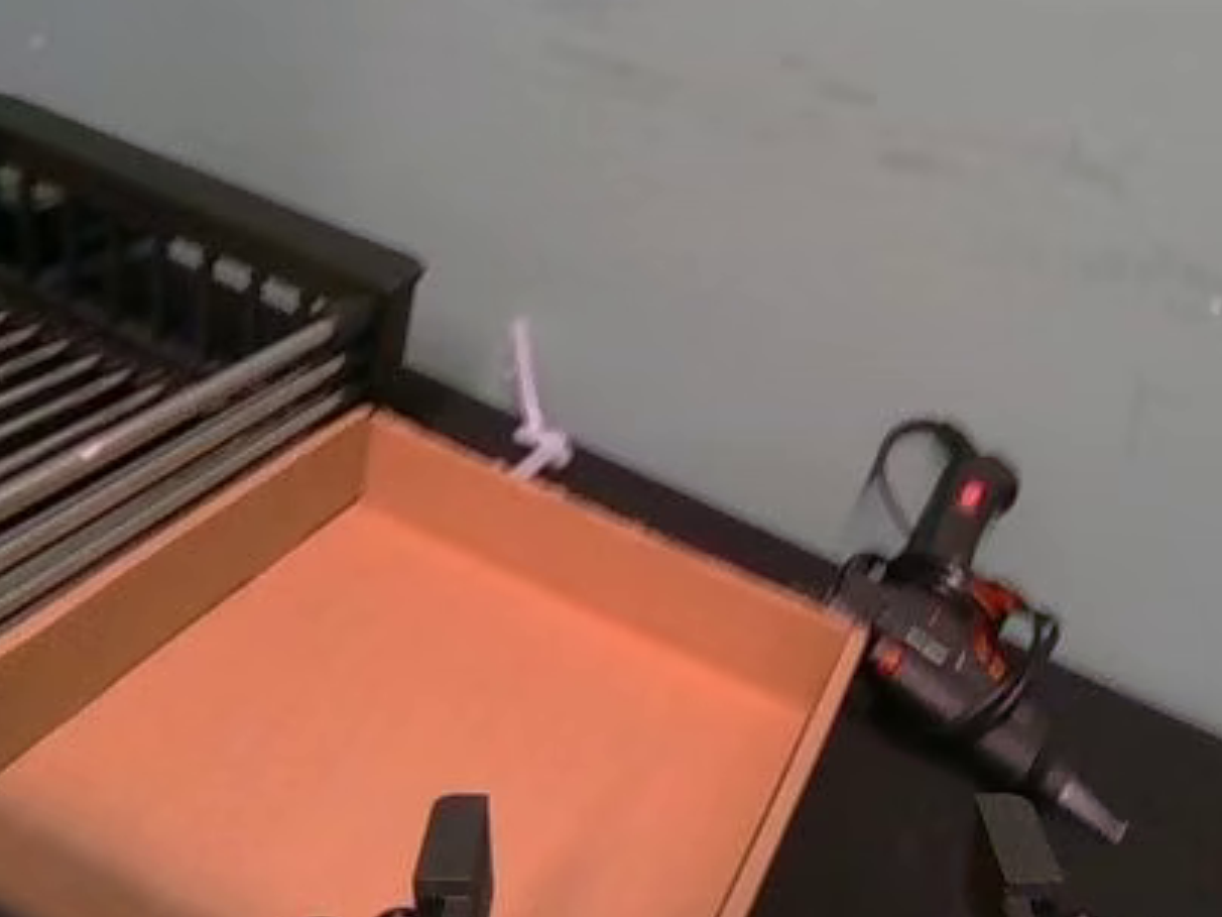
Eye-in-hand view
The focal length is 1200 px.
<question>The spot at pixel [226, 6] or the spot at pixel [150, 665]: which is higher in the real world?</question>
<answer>The spot at pixel [226, 6].</answer>
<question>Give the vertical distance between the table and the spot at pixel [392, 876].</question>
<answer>Approximately 0.000 metres.</answer>
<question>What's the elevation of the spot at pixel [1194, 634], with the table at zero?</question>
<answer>Approximately 0.029 metres.</answer>
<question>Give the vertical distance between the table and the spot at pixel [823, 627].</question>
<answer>Approximately 0.034 metres.</answer>
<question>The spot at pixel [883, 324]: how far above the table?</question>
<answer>Approximately 0.100 metres.</answer>
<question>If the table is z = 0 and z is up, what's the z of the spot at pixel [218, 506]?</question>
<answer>Approximately 0.039 metres.</answer>
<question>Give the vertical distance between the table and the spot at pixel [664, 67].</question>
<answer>Approximately 0.163 metres.</answer>
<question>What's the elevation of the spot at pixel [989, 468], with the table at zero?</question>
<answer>Approximately 0.071 metres.</answer>
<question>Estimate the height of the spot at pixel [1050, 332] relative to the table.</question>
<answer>Approximately 0.121 metres.</answer>
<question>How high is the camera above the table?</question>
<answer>Approximately 0.272 metres.</answer>
